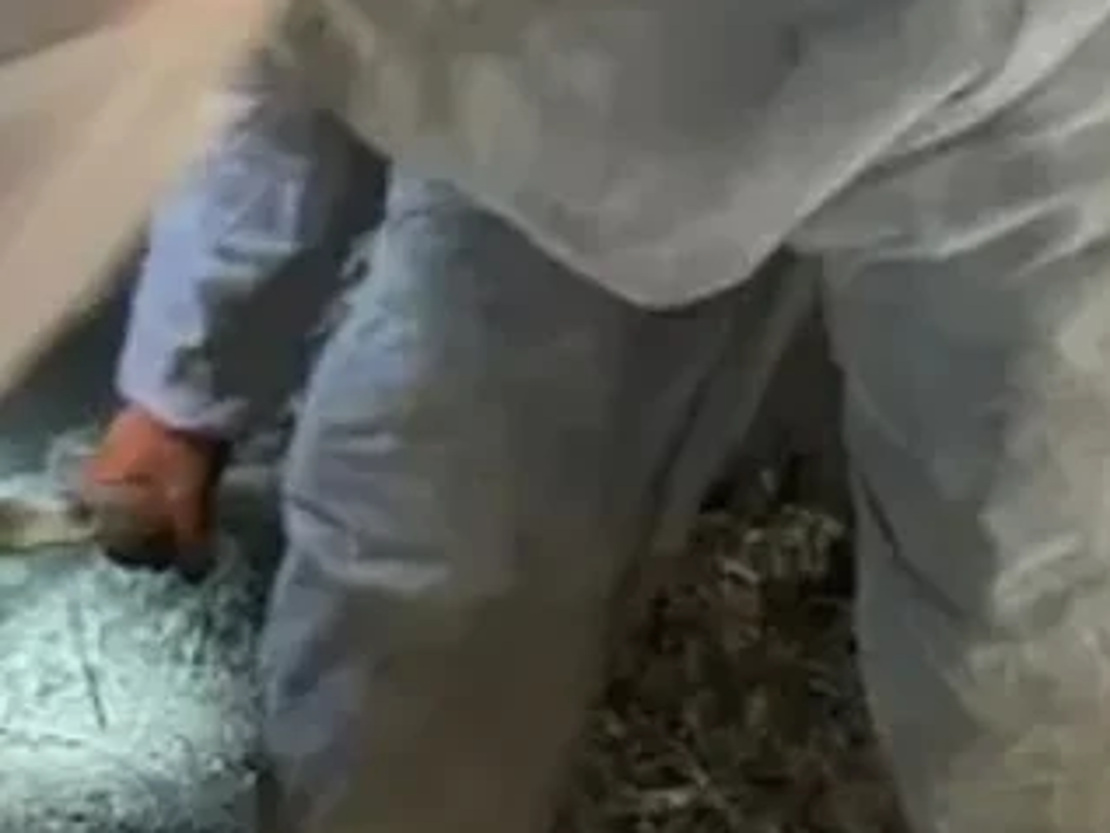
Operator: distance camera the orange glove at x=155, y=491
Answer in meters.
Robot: Approximately 3.595 m.
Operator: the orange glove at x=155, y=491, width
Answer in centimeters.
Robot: Maybe 10.4 cm.
